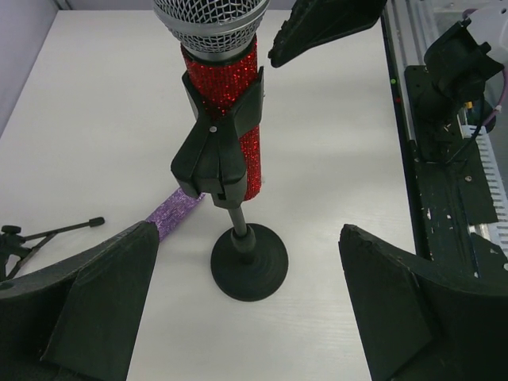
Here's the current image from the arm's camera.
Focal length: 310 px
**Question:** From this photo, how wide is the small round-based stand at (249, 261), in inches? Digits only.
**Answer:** 4.3

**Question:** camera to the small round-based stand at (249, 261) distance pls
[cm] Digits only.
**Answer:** 42.8

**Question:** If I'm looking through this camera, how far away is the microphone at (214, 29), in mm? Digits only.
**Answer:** 122

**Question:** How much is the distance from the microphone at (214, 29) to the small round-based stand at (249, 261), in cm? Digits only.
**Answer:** 34.4

